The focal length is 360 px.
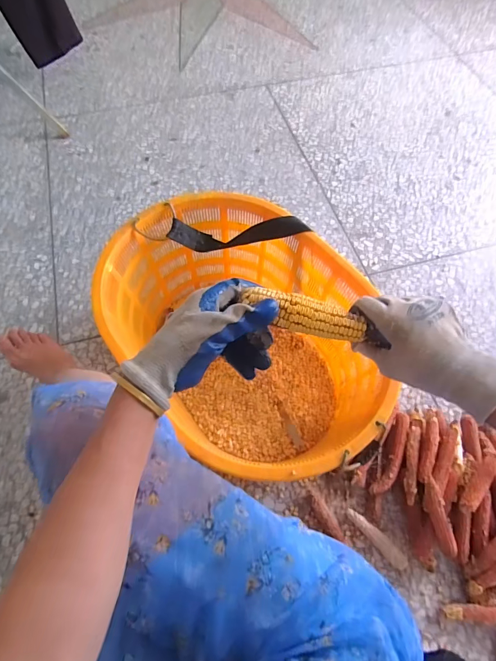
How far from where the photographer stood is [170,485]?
356 mm

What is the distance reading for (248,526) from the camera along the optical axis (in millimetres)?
368

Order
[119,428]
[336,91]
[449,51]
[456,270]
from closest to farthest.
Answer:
[119,428] → [456,270] → [336,91] → [449,51]

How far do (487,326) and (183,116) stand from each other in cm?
137.3

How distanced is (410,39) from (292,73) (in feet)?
2.38

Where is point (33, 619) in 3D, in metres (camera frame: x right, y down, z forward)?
(-0.131, 0.177, 0.222)

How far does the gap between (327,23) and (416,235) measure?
146.8 cm

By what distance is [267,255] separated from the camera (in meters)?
0.92

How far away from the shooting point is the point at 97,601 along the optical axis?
25.2cm

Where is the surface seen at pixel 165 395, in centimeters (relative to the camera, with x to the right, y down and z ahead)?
(-7.2, 5.7, 31.6)

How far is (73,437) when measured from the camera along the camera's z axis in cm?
34.0

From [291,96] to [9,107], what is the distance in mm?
1209

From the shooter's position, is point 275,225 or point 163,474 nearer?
point 163,474

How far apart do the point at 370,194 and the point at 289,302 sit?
3.726 ft

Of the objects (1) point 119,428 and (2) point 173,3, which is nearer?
(1) point 119,428

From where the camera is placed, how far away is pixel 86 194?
4.183 ft

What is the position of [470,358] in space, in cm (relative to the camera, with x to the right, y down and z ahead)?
(19.7, 2.5, 32.1)

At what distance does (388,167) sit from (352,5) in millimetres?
1357

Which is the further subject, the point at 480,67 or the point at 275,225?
the point at 480,67

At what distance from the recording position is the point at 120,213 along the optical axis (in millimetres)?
1242

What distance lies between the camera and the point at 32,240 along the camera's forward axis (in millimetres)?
1184

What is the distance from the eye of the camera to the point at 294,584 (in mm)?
360

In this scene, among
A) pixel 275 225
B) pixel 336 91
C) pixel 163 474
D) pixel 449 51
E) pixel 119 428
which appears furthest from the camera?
pixel 449 51
